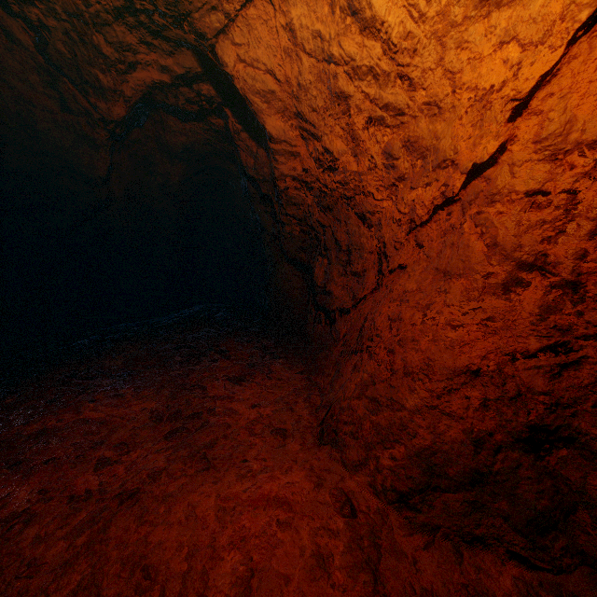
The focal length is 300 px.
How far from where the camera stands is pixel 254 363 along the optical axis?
3.50 meters

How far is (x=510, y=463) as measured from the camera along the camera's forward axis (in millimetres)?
1477

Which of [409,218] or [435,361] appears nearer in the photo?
[435,361]

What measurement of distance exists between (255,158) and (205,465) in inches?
171

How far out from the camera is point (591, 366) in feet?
4.81

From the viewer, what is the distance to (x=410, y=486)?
1580 mm

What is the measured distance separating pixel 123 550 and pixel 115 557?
0.04 metres

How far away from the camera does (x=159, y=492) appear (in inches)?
66.5

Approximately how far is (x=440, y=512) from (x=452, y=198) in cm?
197

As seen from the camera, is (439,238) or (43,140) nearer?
(439,238)

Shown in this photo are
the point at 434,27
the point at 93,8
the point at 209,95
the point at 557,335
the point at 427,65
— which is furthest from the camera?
the point at 209,95

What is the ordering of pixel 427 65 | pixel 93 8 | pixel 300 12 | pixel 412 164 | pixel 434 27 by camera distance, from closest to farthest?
pixel 434 27, pixel 427 65, pixel 412 164, pixel 300 12, pixel 93 8

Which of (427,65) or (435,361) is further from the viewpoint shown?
(427,65)

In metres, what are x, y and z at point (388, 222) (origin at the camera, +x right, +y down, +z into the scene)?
(0.89, -0.75, 2.95)

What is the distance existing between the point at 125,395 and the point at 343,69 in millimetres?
3731

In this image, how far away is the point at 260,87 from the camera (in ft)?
11.8

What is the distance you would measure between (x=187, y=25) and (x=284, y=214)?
92.8 inches

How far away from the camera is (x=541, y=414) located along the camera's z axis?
1489mm

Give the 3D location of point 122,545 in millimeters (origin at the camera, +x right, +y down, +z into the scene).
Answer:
(-836, 1173, 1419)

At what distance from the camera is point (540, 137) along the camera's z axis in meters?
1.56

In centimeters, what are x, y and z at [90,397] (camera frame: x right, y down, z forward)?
(-193, 92, 277)

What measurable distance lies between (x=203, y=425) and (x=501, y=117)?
2.92 meters

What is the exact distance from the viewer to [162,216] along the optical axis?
5461mm
